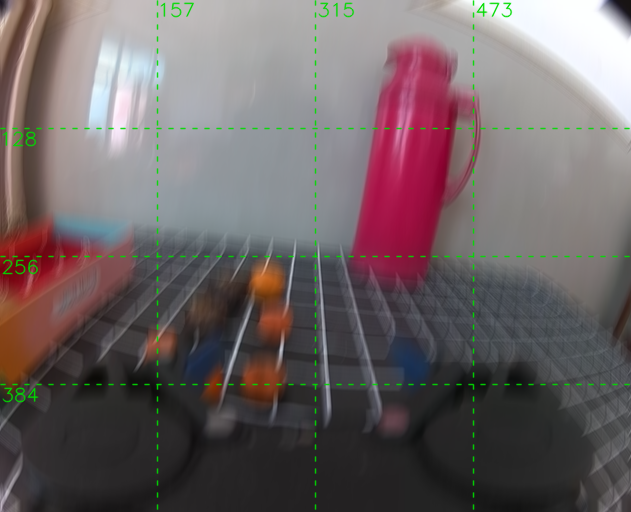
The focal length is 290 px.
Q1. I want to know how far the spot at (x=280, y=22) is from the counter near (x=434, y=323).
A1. 21.2 in

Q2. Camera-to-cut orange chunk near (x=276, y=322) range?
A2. 10.1 in

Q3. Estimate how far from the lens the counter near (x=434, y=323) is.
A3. 12.9 in

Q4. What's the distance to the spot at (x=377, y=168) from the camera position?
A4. 16.0 in

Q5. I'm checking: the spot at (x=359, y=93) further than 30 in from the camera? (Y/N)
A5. N

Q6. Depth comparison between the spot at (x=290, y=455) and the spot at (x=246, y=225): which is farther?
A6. The spot at (x=246, y=225)

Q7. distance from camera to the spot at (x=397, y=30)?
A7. 15.1 in

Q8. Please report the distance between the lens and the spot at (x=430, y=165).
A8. 14.7 in

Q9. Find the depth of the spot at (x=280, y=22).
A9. 14.9 in

